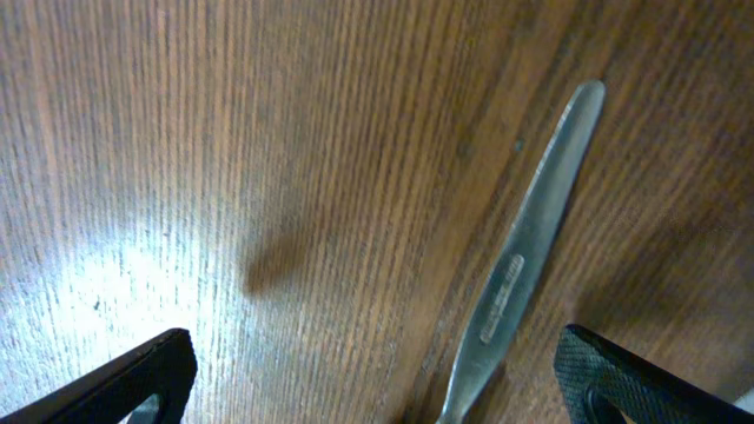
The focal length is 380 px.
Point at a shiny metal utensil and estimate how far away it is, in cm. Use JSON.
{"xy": [498, 312], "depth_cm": 9.2}
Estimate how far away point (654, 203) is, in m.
0.088
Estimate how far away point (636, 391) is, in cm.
6.7
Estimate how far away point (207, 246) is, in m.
0.103
